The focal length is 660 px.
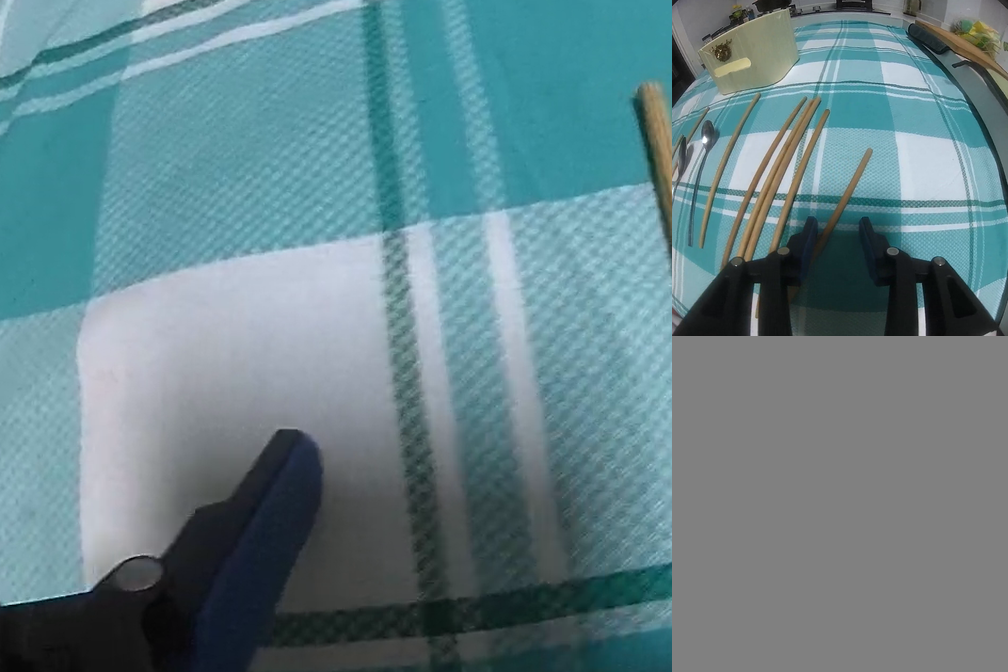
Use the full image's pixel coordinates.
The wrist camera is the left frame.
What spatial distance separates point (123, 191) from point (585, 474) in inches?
5.18

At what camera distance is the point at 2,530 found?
14.9 cm

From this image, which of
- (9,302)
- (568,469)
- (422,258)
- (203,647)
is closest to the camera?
(203,647)

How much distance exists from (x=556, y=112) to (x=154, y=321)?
0.340ft

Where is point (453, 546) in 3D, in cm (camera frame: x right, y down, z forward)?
(2.0, 3.9, 11.5)

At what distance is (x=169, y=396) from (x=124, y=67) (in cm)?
10.5

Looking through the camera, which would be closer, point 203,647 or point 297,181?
point 203,647

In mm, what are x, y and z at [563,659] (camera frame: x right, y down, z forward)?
(36, 59, 103)

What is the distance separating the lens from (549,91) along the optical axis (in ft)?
0.449

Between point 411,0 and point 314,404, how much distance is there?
0.107 m

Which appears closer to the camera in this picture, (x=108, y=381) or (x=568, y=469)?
(x=568, y=469)

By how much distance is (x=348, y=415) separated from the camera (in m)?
0.129

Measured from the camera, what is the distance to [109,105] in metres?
0.181

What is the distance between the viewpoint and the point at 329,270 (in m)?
0.140

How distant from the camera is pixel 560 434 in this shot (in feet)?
0.376

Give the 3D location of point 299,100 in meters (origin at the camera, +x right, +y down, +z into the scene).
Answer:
(-0.011, -0.057, 0.157)

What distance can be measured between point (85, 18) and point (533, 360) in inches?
7.46

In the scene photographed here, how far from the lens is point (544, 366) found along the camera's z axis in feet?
0.391

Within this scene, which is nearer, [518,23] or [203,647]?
[203,647]

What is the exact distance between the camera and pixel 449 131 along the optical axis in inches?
5.56

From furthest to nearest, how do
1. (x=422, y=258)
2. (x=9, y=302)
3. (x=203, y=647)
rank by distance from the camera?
(x=9, y=302)
(x=422, y=258)
(x=203, y=647)

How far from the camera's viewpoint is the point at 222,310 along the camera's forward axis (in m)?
0.146
